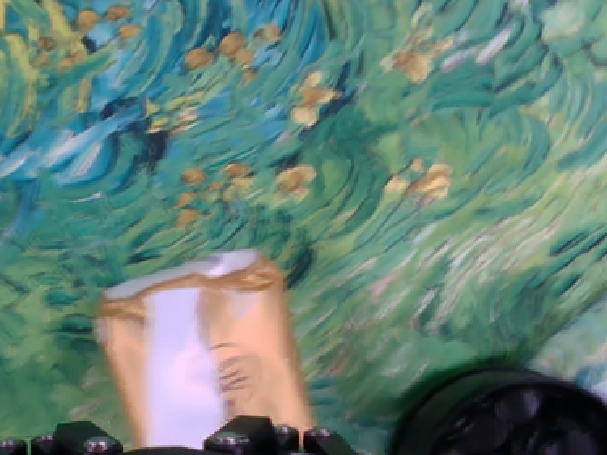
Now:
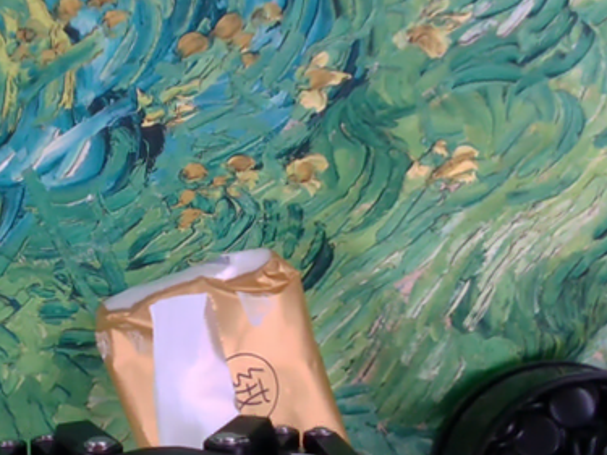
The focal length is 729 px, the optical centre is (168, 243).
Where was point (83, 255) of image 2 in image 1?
[87, 247]
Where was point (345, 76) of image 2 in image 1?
[334, 95]
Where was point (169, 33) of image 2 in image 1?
[177, 48]
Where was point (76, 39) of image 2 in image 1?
[92, 50]
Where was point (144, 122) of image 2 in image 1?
[151, 128]
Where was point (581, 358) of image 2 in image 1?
[529, 364]
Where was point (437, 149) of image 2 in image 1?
[414, 166]
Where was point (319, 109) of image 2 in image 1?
[309, 124]
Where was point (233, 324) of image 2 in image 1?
[219, 317]
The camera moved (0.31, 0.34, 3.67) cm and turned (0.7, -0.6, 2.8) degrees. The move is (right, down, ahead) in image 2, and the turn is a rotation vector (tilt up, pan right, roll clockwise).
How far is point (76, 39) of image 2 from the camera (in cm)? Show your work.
In image 1: (92, 50)
Lens distortion: small
With the camera's turn undone = (92, 50) rotated by (-0.7, 0.6, -2.8) degrees = (91, 63)
Shift in y = 63 - 39 = 24 px
Pixels from centre = 63 - 243 = -180 px
Depth = (focal length * move down - pixels from centre * move ahead) / shift = (729 * 0.34 - (-180) * 3.67) / 24 = (247.86 - (-660.6)) / 24 = 908.46 / 24 = 37.9 cm
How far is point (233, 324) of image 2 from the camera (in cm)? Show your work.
In image 1: (219, 317)
Lens distortion: small
With the camera's turn undone = (219, 317) rotated by (-0.7, 0.6, -2.8) degrees = (231, 323)
Shift in x = 231 - 233 = -2 px, too small to triangulate
Depth by eye: about 31.7 cm
